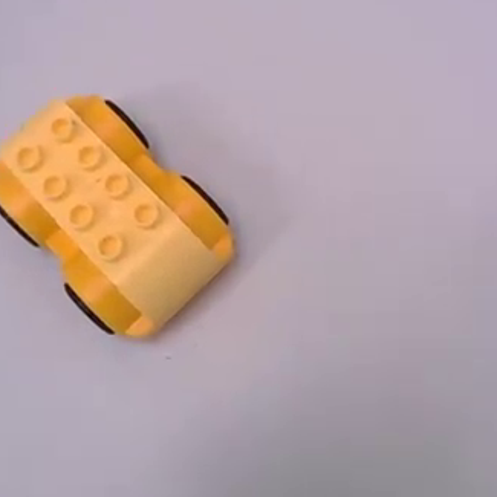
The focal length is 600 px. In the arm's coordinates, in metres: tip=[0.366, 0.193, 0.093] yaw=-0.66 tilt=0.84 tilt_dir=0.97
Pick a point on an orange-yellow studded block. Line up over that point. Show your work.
Orange-yellow studded block: at (138, 237)
Spot straight below the gripper: (285, 429)
Error right in the picture: about -0.047 m
Error up in the picture: about 0.060 m
Picture right, in the arm's axes = (cos(yaw), sin(yaw)) = (cos(-0.66), sin(-0.66)) = (0.790, -0.613)
Picture up, in the arm's axes = (-sin(yaw), cos(yaw)) = (0.613, 0.790)
Move = error right * picture right + error up * picture up = -0.047 * (0.790, -0.613) + 0.060 * (0.613, 0.790) = (0.000, 0.076) m
Goal = tip + move = (0.366, 0.193) + (0.000, 0.076) = (0.366, 0.269) m
Distance to move = sqrt(0.000^2 + 0.076^2) = 0.076 m
Lined up before the move (within 0.02 m)? 0.076 >= 0.02, so no
